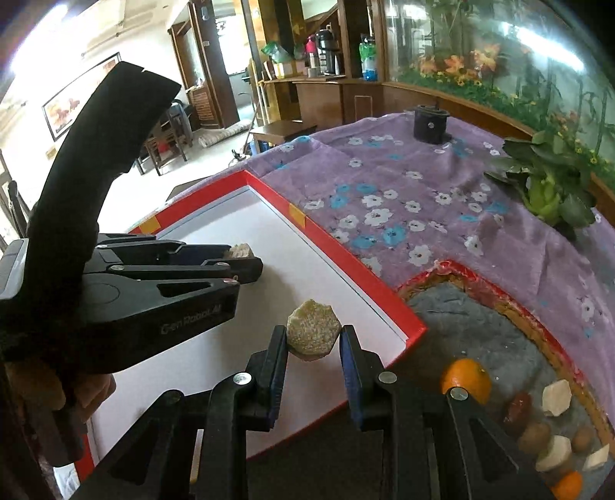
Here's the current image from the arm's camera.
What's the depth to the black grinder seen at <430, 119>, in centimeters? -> The depth is 29.4 cm.
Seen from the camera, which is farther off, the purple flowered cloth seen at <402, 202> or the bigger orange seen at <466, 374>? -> The purple flowered cloth is further away.
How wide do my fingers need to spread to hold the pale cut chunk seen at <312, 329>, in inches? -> Best guess: 1.0 in.
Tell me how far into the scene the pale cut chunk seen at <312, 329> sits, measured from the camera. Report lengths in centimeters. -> Around 11.0 cm.
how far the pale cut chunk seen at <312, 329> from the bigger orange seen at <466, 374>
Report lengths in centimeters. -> Around 8.6 cm.
